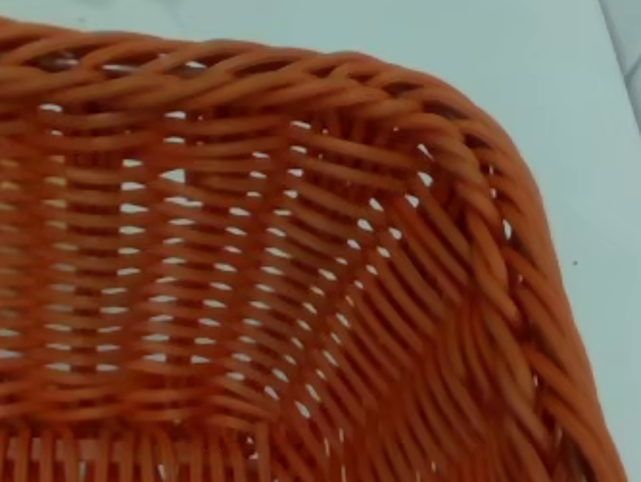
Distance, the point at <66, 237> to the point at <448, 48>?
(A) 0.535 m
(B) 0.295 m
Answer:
(B) 0.295 m
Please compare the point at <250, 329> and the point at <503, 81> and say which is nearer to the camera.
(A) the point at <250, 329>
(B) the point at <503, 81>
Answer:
(A) the point at <250, 329>
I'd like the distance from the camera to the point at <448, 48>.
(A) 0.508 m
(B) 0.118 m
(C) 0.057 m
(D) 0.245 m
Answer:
(A) 0.508 m
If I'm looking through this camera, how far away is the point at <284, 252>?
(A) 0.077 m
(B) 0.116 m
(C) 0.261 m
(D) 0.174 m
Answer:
(C) 0.261 m
